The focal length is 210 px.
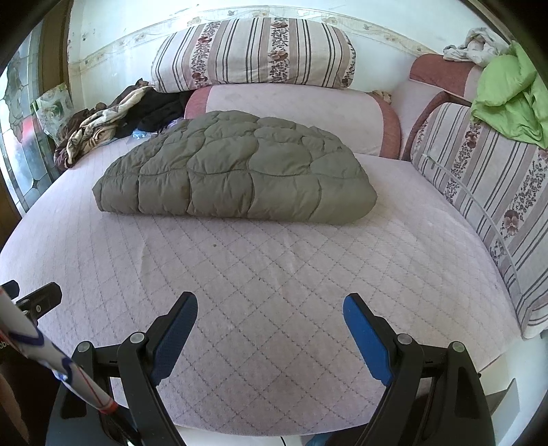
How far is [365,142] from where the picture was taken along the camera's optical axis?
64.4cm

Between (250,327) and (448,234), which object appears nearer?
(250,327)

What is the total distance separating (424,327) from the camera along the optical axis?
0.210 metres

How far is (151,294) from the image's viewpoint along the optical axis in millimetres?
235

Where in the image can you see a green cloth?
[510, 100]

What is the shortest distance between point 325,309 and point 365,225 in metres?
0.198

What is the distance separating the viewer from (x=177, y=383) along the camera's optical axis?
0.163 metres

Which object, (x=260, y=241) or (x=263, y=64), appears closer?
(x=260, y=241)

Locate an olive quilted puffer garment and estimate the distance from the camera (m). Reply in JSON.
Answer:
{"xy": [233, 171], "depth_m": 0.303}

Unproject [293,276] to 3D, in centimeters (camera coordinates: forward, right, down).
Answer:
(27.6, 3.0, 5.2)

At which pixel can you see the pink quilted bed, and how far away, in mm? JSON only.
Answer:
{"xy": [274, 268], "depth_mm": 284}

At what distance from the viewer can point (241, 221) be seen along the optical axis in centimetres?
35.2

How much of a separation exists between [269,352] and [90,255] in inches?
12.94

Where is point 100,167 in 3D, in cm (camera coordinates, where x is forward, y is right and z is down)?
(51.0, -57.0, -23.2)

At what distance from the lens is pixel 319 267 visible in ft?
0.947

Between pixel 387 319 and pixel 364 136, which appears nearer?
pixel 387 319

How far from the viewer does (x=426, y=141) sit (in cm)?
54.3

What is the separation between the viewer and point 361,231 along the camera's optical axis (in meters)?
0.349

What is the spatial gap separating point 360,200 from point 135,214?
40.8 centimetres

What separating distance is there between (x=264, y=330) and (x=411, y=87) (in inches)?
40.88
